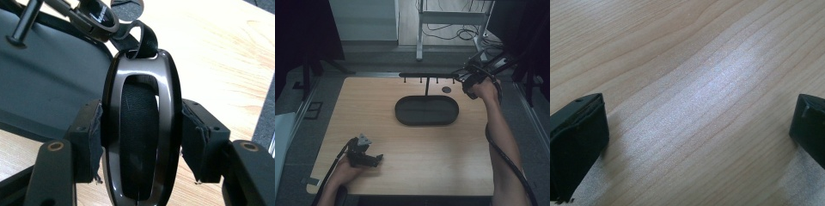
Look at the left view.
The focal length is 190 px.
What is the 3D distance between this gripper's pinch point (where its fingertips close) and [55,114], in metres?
0.176

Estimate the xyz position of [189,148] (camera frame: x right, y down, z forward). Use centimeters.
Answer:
(2.3, 2.1, 8.6)

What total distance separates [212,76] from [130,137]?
9.17 inches

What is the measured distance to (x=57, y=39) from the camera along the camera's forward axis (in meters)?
0.251

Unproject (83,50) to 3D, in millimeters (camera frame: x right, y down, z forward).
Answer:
(-77, -74, 256)

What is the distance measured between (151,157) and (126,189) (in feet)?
0.072

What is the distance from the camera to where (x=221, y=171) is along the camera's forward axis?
75mm

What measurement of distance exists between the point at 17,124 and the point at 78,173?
21.6 centimetres

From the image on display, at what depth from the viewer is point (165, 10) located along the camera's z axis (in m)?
0.279

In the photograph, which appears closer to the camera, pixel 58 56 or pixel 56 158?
pixel 56 158

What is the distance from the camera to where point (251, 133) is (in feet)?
0.967

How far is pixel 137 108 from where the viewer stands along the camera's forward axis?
0.092 metres

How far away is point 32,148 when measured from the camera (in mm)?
241

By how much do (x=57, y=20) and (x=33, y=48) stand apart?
0.050 m

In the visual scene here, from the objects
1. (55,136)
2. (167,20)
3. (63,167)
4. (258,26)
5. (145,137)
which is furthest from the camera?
(258,26)

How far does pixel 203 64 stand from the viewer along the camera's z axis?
28.5 centimetres

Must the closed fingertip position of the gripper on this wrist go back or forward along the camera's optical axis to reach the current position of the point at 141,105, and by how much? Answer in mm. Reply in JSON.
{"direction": "back", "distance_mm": 21}

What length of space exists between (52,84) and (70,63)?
0.129 ft

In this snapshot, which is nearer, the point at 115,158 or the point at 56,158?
the point at 56,158

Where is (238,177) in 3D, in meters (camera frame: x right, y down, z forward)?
(0.032, 0.023, 0.061)

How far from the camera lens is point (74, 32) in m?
0.252

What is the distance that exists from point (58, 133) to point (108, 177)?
0.177 meters

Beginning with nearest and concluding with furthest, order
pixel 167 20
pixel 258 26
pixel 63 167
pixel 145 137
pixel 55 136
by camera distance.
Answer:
1. pixel 63 167
2. pixel 145 137
3. pixel 55 136
4. pixel 167 20
5. pixel 258 26

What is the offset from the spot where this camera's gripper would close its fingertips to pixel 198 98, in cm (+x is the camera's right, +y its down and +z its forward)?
(8.8, -1.3, 16.9)

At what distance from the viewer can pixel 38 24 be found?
248mm

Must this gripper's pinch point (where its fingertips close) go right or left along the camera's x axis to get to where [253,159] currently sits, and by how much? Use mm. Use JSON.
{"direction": "right", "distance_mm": 37}
